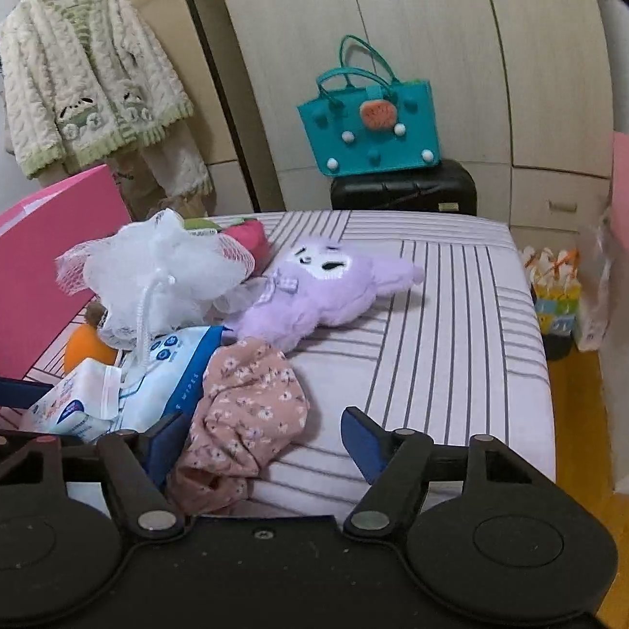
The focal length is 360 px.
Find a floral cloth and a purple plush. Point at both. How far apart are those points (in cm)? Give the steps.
Floral cloth: pixel (253, 407), depth ≈ 14.3 cm
Purple plush: pixel (325, 282), depth ≈ 18.8 cm
Gap across the image ≈ 6.8 cm
Depth gap = 18.8 - 14.3 = 4.5 cm
Total distance = √(gap across the image² + depth gap²) = √(6.8² + 4.5²) = 8.2 cm
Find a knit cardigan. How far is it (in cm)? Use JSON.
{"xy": [92, 83], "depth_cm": 71.3}
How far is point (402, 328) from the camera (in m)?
0.193
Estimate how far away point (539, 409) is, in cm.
12.9
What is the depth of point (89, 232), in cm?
31.5
